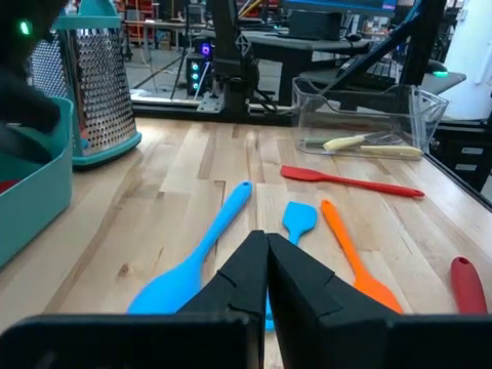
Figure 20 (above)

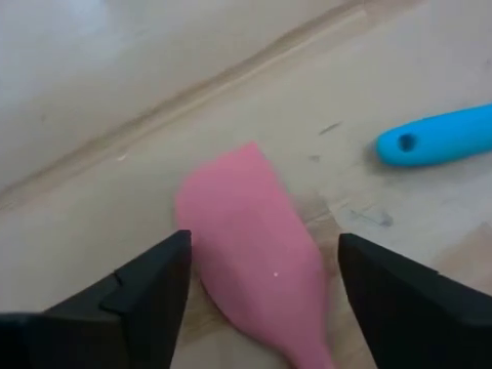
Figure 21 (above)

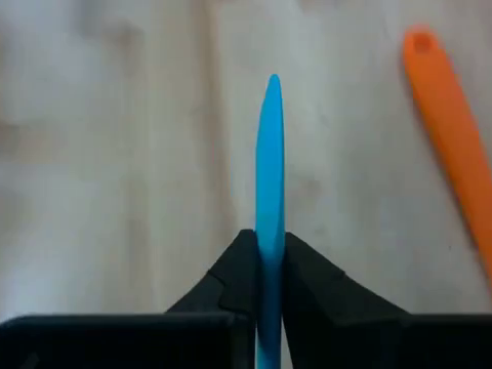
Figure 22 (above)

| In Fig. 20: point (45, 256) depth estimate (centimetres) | 31 |
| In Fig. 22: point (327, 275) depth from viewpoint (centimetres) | 7 |
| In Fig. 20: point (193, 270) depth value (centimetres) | 30 |
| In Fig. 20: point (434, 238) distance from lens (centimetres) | 39 |
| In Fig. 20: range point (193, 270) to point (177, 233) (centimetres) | 7 |
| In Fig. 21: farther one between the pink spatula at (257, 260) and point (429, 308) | pink spatula at (257, 260) |
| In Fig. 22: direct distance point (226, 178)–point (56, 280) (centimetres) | 10 |
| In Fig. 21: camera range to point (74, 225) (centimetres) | 13 |
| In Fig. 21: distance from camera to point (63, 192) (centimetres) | 13 |
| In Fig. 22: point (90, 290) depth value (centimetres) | 16 |
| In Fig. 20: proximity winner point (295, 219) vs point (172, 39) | point (295, 219) |
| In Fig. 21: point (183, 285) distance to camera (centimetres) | 10 |
